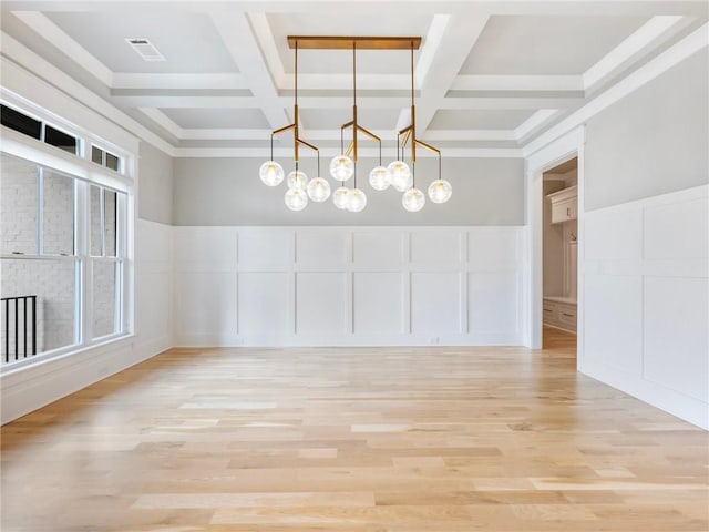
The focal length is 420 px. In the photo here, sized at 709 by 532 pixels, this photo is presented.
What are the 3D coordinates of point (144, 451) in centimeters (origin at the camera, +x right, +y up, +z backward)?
(-130, -115, -259)

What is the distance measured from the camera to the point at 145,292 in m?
5.25

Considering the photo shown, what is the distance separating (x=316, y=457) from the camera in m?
2.52

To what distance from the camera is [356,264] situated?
6039mm

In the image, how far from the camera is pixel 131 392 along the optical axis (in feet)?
12.5

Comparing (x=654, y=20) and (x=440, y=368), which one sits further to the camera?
(x=440, y=368)

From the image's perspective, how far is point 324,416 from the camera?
3225 mm

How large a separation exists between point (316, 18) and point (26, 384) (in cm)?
356

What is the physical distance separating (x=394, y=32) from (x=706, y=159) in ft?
8.10

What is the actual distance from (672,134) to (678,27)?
77 centimetres

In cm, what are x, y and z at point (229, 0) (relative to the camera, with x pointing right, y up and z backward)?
(-76, 162, -257)

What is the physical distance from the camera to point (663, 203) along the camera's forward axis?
3.38 m

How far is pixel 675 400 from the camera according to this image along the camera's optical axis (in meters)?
3.25

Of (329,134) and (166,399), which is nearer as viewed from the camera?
(166,399)

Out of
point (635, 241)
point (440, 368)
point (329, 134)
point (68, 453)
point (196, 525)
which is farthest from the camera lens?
point (329, 134)

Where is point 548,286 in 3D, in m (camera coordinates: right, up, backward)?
(4.01, -0.42, -8.66)

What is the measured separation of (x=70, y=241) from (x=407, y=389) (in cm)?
380

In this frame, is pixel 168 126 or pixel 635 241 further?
pixel 168 126

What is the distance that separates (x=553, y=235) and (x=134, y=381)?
7891mm

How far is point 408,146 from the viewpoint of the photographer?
19.1ft

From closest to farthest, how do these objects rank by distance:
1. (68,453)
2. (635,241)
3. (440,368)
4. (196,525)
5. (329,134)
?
1. (196,525)
2. (68,453)
3. (635,241)
4. (440,368)
5. (329,134)

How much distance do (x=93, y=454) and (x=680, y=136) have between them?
4.68 metres

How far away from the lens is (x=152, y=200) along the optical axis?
543 cm
